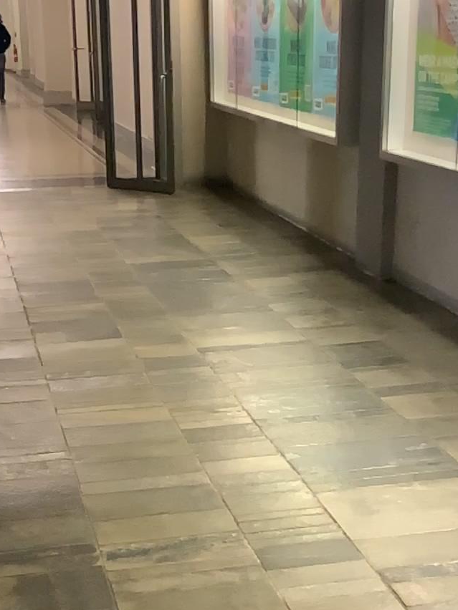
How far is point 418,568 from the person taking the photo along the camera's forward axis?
3.26 meters

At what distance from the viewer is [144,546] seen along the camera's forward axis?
3413mm

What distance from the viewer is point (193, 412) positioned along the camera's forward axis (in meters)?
4.58

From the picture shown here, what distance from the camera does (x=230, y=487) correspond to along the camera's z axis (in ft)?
12.6
